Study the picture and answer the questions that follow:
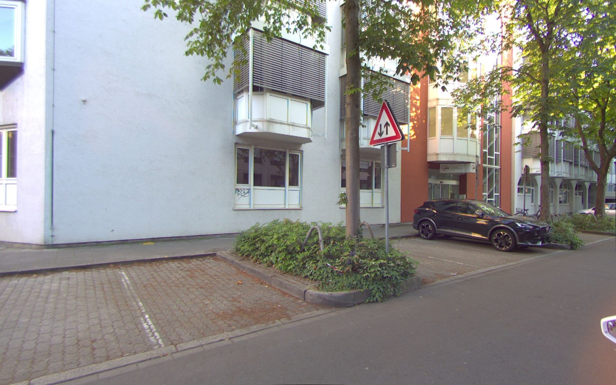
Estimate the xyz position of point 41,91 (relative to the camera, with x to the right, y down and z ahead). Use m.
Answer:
(-6.44, -2.38, 7.56)

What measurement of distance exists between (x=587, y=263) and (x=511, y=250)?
2.14 metres

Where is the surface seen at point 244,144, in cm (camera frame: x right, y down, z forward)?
(-224, -164, 1079)

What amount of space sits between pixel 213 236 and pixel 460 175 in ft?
53.7

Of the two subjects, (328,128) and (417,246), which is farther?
(328,128)

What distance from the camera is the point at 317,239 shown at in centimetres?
559

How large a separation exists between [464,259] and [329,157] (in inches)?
258

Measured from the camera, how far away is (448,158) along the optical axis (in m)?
17.1

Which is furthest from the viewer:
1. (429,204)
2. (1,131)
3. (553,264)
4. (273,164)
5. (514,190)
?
(514,190)

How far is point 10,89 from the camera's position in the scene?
26.0 feet

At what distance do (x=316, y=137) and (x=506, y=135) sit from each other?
18.2 meters

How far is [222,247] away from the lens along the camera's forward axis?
8.11 m

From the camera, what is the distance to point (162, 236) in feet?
30.1

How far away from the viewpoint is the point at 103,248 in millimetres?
7609

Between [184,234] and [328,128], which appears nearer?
[184,234]

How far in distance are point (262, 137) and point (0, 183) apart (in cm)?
722

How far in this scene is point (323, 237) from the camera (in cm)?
601

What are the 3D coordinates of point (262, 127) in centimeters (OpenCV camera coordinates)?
(-149, -200, 982)

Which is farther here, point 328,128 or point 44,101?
point 328,128

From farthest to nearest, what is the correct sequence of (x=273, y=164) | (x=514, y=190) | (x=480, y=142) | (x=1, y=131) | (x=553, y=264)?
1. (x=514, y=190)
2. (x=480, y=142)
3. (x=273, y=164)
4. (x=1, y=131)
5. (x=553, y=264)

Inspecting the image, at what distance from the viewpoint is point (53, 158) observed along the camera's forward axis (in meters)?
7.67

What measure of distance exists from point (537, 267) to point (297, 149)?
26.7 ft

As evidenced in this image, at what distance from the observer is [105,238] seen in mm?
8317
